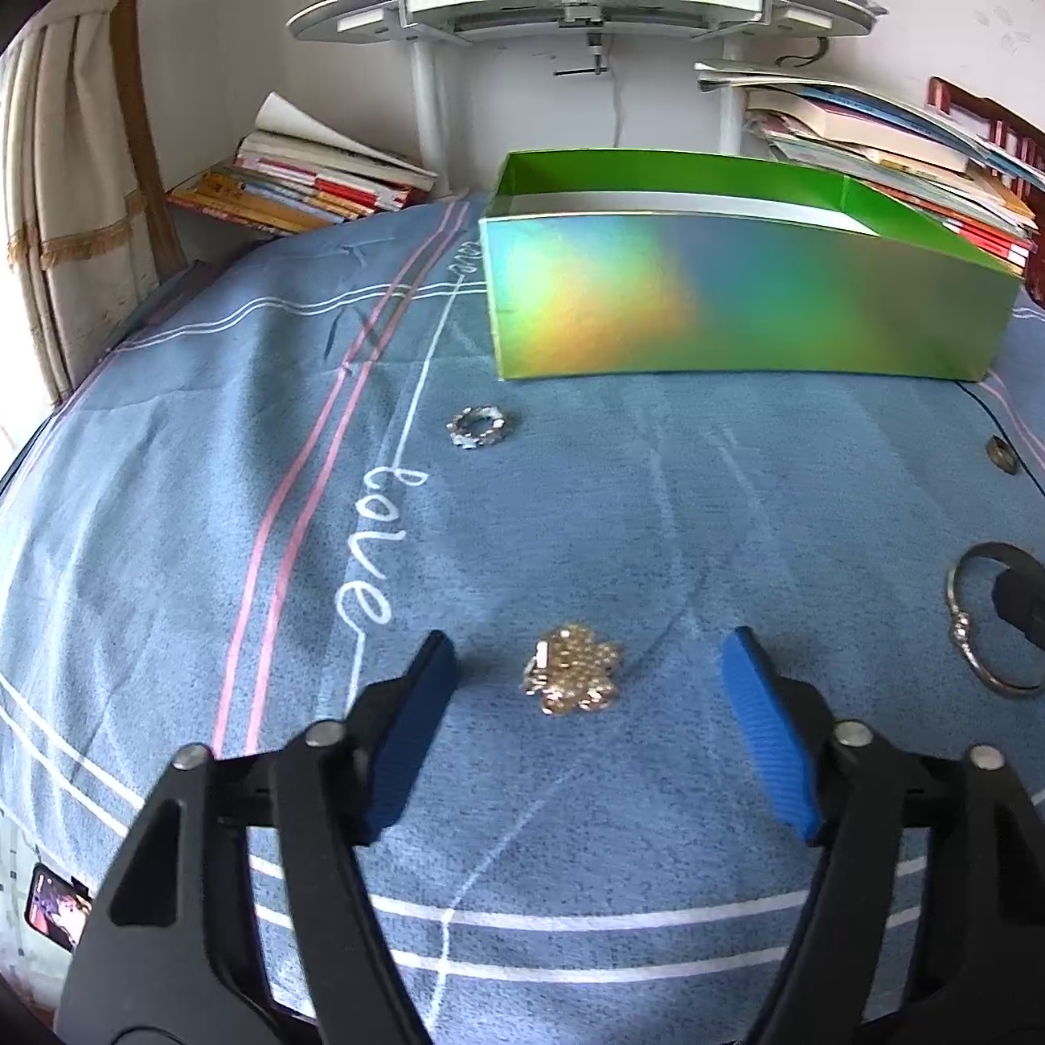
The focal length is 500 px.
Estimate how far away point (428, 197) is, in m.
0.458
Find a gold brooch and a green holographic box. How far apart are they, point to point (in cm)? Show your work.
Gold brooch: pixel (571, 665), depth ~ 12.0 cm
Green holographic box: pixel (620, 259), depth ~ 16.6 cm
Gap in the image plane ~ 13.3 cm
Depth gap = 16.6 - 12.0 = 4.6 cm
Straight-line distance = sqrt(gap in the image plane**2 + depth gap**2) = sqrt(13.3**2 + 4.6**2) = 14.1 cm
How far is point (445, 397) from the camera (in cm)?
20.2
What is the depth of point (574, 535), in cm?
15.3
